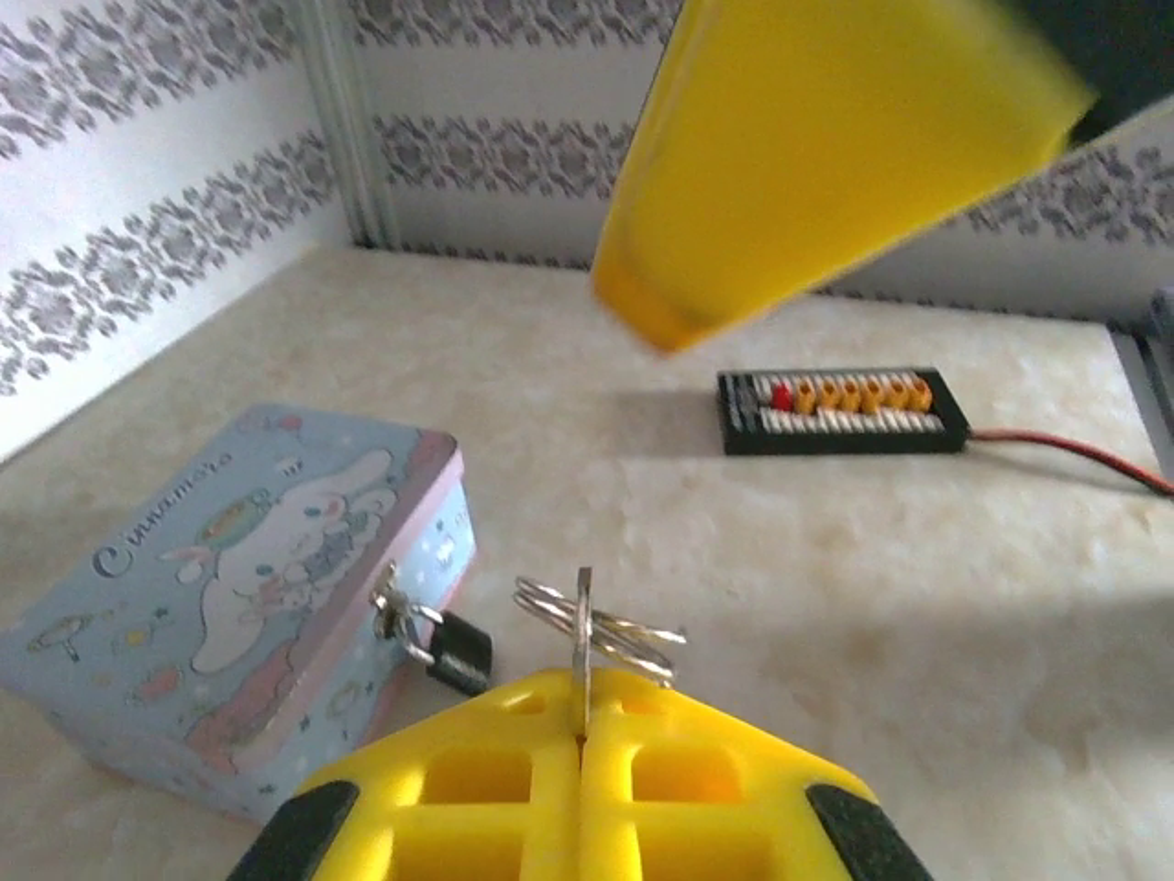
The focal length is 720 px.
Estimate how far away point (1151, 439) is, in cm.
45.1
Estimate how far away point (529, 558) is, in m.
0.392
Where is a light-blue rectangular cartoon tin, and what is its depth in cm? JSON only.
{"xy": [210, 659], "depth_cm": 26.4}
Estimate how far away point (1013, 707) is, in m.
0.305
